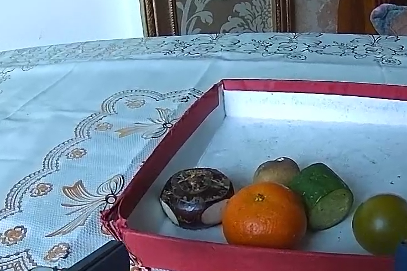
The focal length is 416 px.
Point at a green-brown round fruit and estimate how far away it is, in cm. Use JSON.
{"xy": [384, 223], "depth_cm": 19.9}
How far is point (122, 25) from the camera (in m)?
0.869
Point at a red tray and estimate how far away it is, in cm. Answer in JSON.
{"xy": [179, 141], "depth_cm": 28.5}
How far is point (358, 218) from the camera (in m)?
0.205
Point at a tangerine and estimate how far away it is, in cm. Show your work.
Position in the image: (264, 215)
Edges: (223, 211), (306, 217)
Apparent size = √((306 - 223)² + (217 - 211)²) = 83 px
Real size ≈ 4.3 cm
Distance from the camera = focal length × real size / apparent size = 416 × 4.3 / 83 = 21.6 cm
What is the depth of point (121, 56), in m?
0.571
